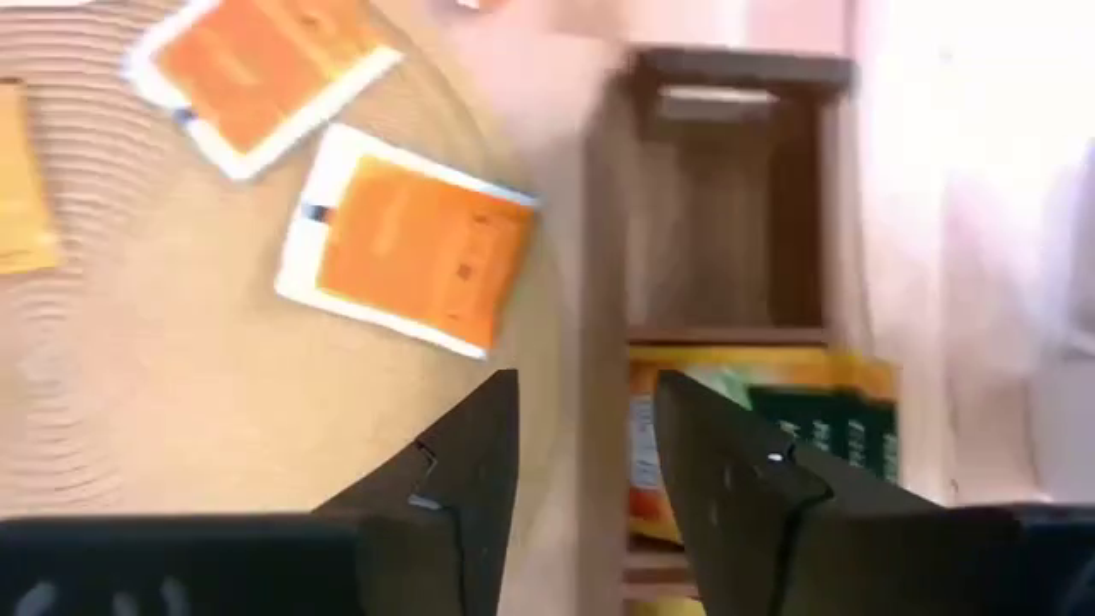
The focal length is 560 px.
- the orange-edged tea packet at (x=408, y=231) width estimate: 85 mm
